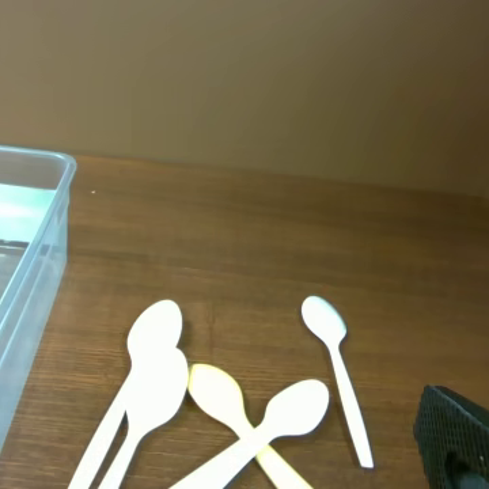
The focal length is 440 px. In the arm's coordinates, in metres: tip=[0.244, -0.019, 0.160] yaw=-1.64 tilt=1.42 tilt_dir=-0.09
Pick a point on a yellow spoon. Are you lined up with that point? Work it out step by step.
Yellow spoon: pixel (213, 387)
Where the gripper would land if it went straight down: below the image
Offset right in the image: about 0.033 m
Offset up in the image: about 0.141 m
Image right, in the arm's axes = (cos(yaw), sin(yaw)) = (cos(-1.64), sin(-1.64)) = (-0.069, -0.998)
Image up, in the arm's axes = (-sin(yaw), cos(yaw)) = (0.998, -0.069)
Move = offset right * image right + offset up * image up = 0.033 * (-0.069, -0.998) + 0.141 * (0.998, -0.069) = (0.138, -0.043) m
Goal = tip + move = (0.244, -0.019) + (0.138, -0.043) = (0.382, -0.062) m
Length of the move = sqrt(0.138^2 + (-0.043)^2) = 0.145 m
Lined up (within 0.02 m)? 0.145 >= 0.02, so no
